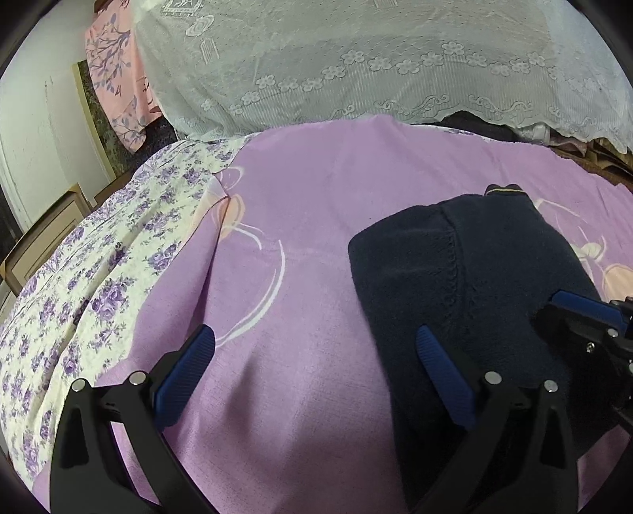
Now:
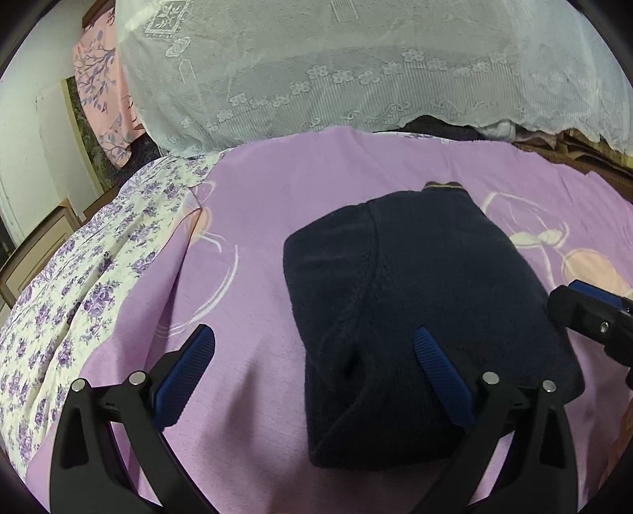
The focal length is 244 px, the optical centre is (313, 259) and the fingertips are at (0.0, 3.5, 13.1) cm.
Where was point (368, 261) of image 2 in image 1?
[457, 272]
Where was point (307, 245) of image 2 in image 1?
[379, 248]
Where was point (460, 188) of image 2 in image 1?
[522, 192]
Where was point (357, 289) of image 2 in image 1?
[449, 303]
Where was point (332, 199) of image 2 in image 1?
[383, 193]
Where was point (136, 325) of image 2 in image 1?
[157, 339]
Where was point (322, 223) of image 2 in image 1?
[391, 223]
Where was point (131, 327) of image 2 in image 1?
[151, 341]
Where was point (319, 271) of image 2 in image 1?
[399, 279]
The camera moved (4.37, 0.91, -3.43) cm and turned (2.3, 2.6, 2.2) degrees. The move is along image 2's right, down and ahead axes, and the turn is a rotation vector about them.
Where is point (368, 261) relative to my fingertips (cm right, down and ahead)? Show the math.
Match in image 1: (457, 272)
Lens distortion: too large to triangulate
Estimated depth ≈ 15.6 cm
Right of the camera = (x - centre x) × depth / focal length = (368 - 313) × 15.6 / 244 = 3.5 cm
Down from the camera = (y - centre y) × depth / focal length = (261 - 259) × 15.6 / 244 = 0.1 cm
Offset = (right, down, depth) - fingertips = (3.5, 0.1, 15.6) - (0.0, 3.5, 13.1) = (3.5, -3.4, 2.5) cm
Between the fingers? no
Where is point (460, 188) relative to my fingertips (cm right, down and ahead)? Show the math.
Match in image 1: (522, 192)
Lens distortion: too large to triangulate
Estimated depth ≈ 21.3 cm
Right of the camera ≈ 15.3 cm
Down from the camera ≈ -7.4 cm
Offset = (right, down, depth) - fingertips = (15.3, -7.4, 21.3) - (0.0, 3.5, 13.1) = (15.3, -10.9, 8.2) cm
Between the fingers? no
